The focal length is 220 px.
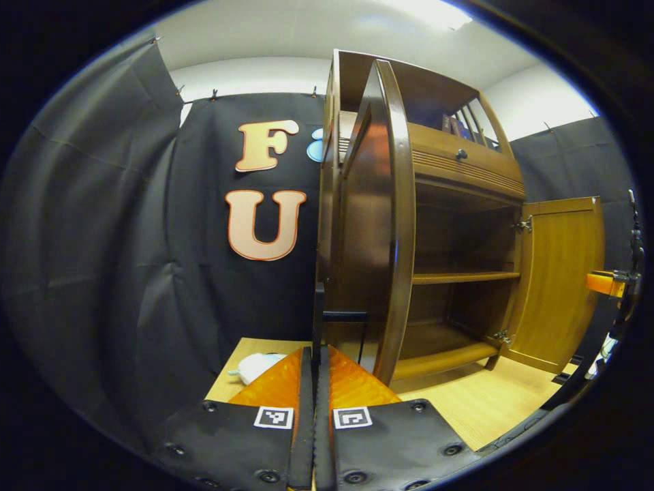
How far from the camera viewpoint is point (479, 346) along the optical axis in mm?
506

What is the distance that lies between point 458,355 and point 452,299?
0.33m

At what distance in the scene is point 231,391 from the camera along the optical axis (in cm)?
39.3

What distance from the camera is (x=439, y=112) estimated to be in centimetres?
72.2

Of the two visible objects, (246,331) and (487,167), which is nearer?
(487,167)

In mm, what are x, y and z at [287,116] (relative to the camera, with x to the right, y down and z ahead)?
(-177, -702, 865)

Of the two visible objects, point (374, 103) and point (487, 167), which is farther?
point (487, 167)

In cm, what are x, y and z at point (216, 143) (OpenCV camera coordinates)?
(-49.6, -53.7, 80.7)

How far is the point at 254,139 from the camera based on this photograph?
82.9 centimetres

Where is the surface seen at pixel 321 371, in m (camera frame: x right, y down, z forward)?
(-0.002, 0.077, 0.099)

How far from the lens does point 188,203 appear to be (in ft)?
2.53

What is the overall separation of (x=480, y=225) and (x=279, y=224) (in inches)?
30.07

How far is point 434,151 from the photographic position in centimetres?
39.3

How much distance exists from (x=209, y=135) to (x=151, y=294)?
83.1 cm

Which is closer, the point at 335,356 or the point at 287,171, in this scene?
the point at 335,356

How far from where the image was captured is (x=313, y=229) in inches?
34.02

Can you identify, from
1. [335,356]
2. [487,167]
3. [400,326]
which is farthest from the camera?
[487,167]

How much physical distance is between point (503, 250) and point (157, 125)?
4.497 ft

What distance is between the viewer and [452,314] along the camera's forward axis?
2.451ft

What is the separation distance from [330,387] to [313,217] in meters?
0.81

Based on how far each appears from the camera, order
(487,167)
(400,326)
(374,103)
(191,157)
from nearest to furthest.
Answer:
(400,326) → (374,103) → (487,167) → (191,157)

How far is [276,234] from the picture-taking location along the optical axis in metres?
0.85

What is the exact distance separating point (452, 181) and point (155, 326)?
3.407 feet
